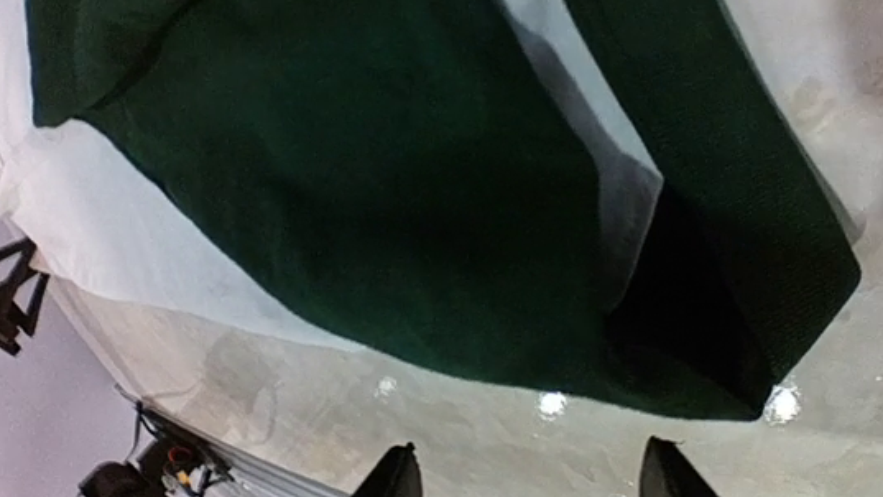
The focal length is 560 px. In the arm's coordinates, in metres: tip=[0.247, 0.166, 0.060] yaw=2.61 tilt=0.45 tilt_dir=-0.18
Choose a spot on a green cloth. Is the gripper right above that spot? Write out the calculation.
Green cloth: at (321, 84)
Spot straight below the gripper: (586, 357)
Error right in the picture ≈ -0.070 m
Error up in the picture ≈ 0.047 m
Picture right, in the arm's axes = (cos(yaw), sin(yaw)) = (cos(2.61), sin(2.61)) = (-0.862, 0.507)
Picture up, in the arm's axes = (-sin(yaw), cos(yaw)) = (-0.507, -0.862)
Move = error right × picture right + error up × picture up = -0.070 × (-0.862, 0.507) + 0.047 × (-0.507, -0.862) = (0.037, -0.076) m
Target = tip + move = (0.247, 0.166) + (0.037, -0.076) = (0.284, 0.090) m
Distance to move = √(0.037² + (-0.076)²) = 0.085 m
Lined up (within 0.02 m)? 0.085 ≥ 0.02, so no
